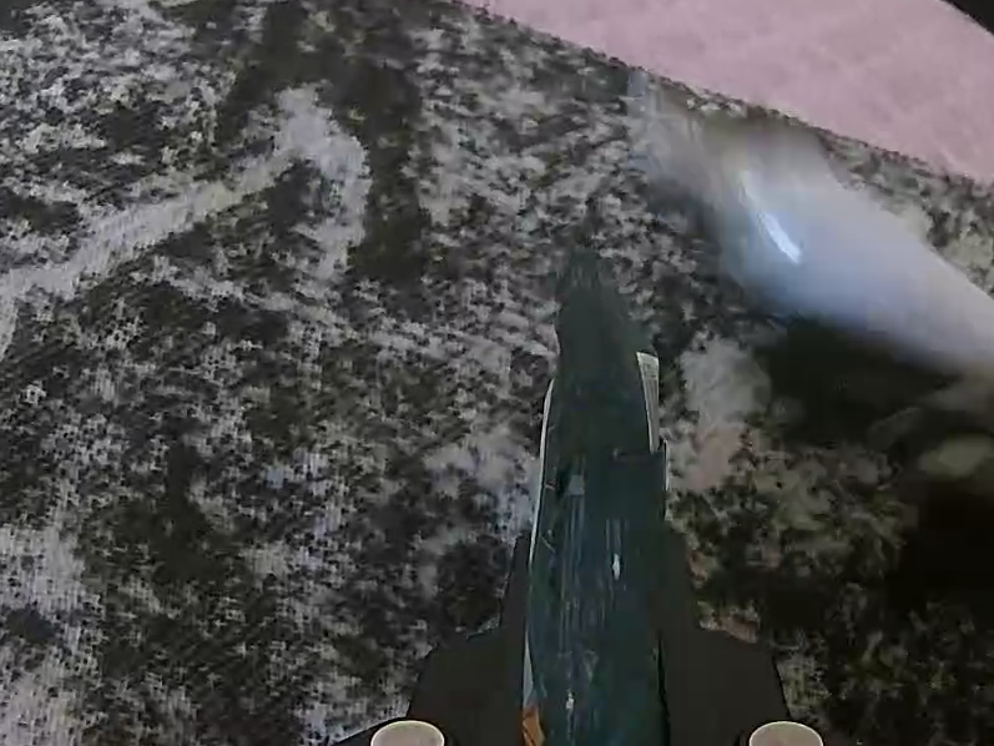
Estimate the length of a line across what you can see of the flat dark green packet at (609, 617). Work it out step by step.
True size ≈ 1.4 cm
Edge pixels: (524, 614), (657, 619)
Size in pixels = √((657 − 524)² + (619 − 614)²) = 133 px
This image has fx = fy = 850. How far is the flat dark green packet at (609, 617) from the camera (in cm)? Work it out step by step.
Depth = focal length × true size / size in pixels = 850 × 1.4 / 133 = 8.9 cm
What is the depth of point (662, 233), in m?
0.17
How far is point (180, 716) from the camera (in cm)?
8.2
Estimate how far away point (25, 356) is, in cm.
10.0
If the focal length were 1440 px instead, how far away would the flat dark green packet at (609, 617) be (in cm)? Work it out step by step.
Depth = focal length × true size / size in pixels = 1440 × 1.4 / 133 = 15.2 cm
